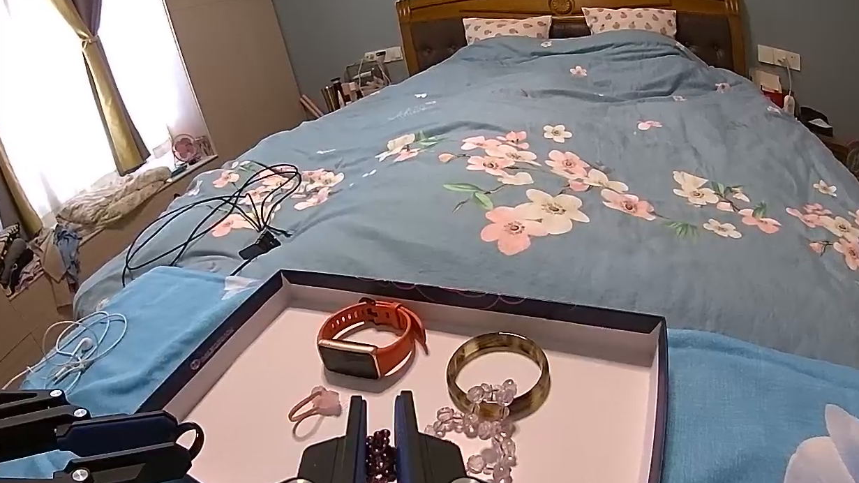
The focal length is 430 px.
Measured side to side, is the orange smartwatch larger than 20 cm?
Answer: No
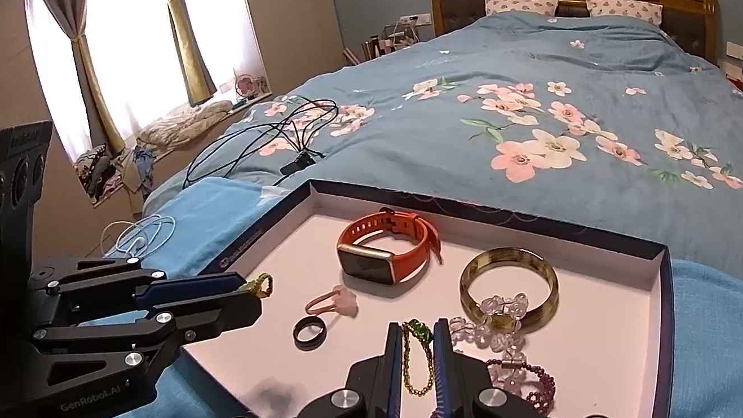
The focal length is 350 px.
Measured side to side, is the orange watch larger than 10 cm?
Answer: No
